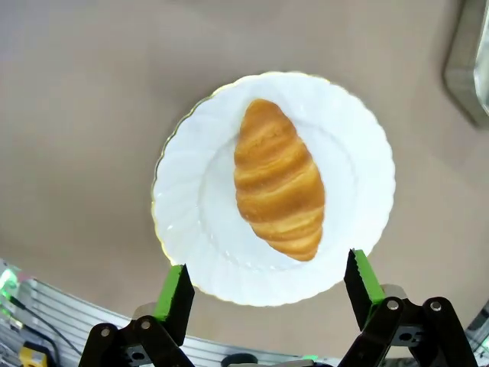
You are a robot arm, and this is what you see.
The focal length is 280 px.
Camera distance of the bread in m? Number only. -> 0.198
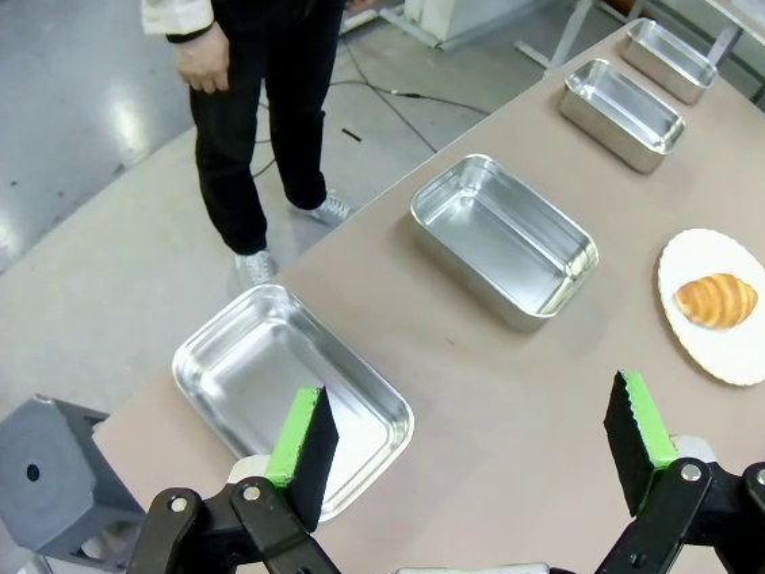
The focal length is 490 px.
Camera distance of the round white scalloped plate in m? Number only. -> 0.527
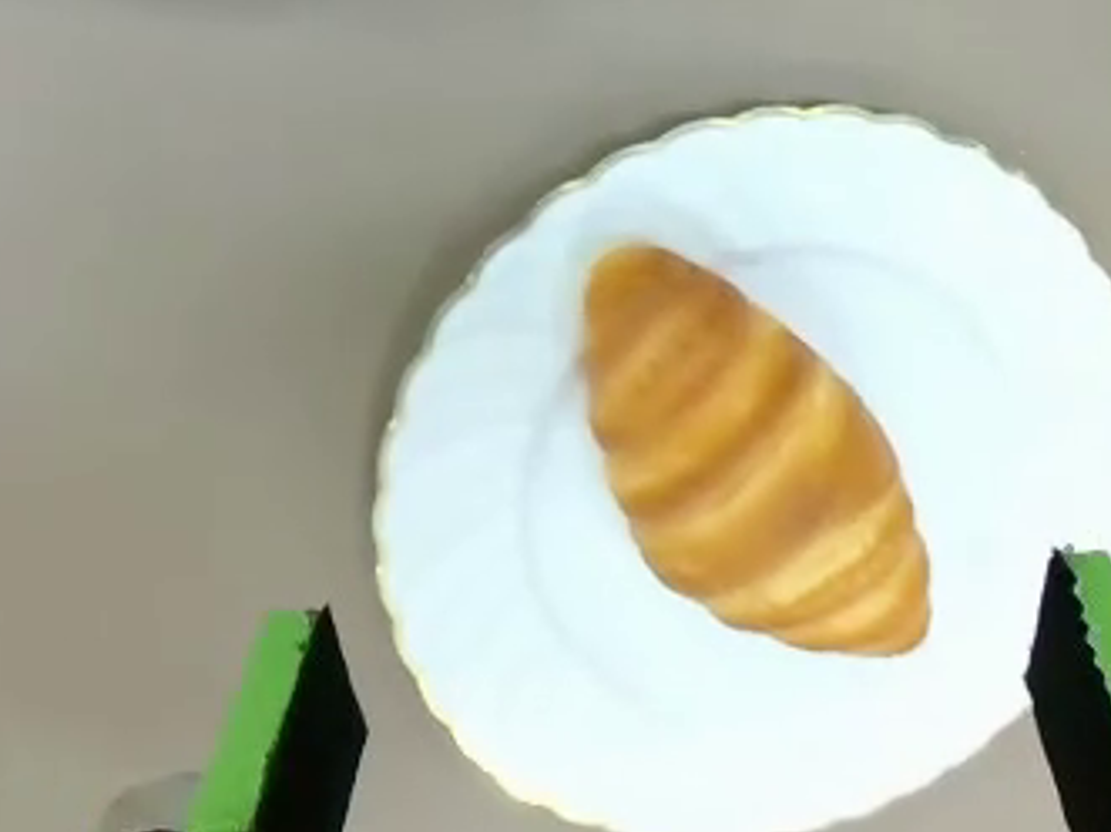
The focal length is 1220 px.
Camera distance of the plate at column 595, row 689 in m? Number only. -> 0.338
